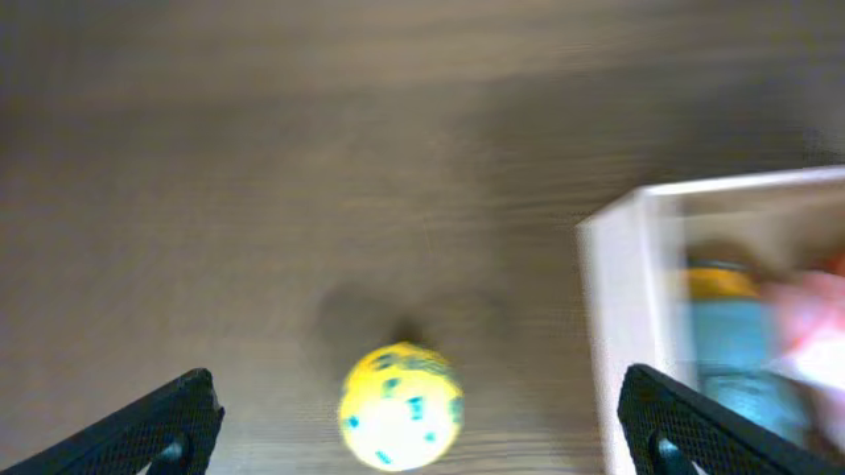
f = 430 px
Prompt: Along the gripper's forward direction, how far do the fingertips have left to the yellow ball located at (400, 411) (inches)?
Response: roughly 3.5 in

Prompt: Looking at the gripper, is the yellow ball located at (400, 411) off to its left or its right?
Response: left

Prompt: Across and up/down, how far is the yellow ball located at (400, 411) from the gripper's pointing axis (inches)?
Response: left: 0.5 in / down: 4.1 in

